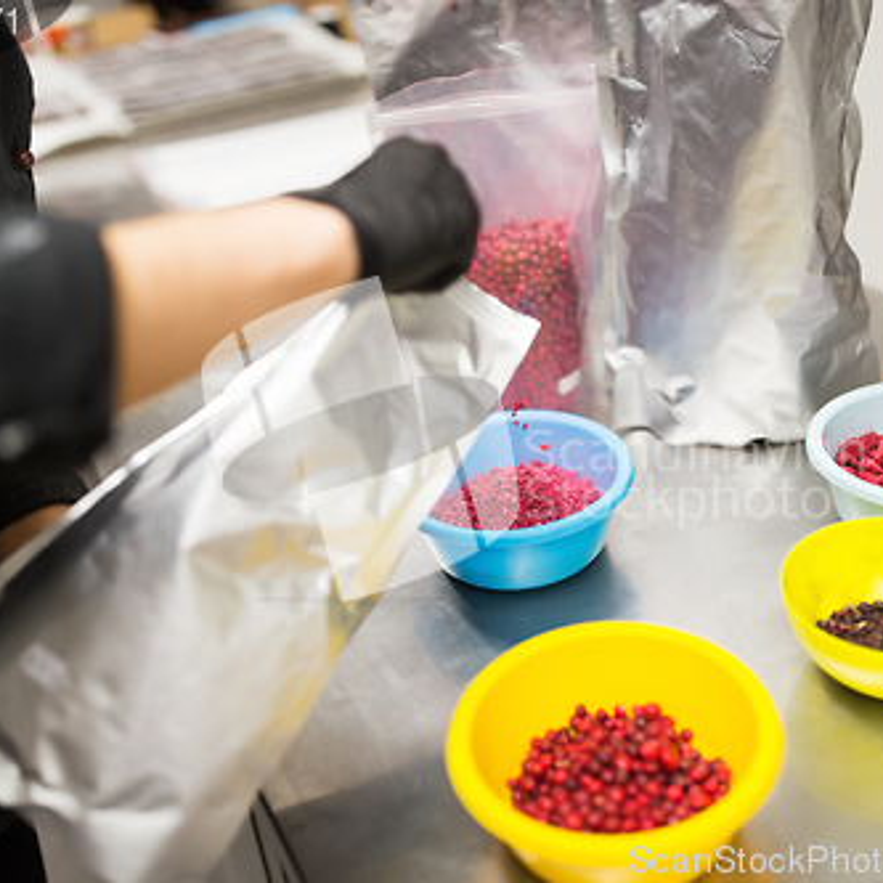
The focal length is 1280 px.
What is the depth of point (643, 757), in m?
0.678
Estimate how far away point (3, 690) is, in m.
0.615
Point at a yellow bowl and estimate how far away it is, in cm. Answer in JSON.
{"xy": [611, 682], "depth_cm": 73.9}
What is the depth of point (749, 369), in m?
0.974
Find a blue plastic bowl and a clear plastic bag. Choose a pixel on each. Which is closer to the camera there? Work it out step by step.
Blue plastic bowl: pixel (544, 539), depth ≈ 81.1 cm
Clear plastic bag: pixel (526, 202), depth ≈ 95.3 cm
Comparison: 81.1 < 95.3
Closer: blue plastic bowl
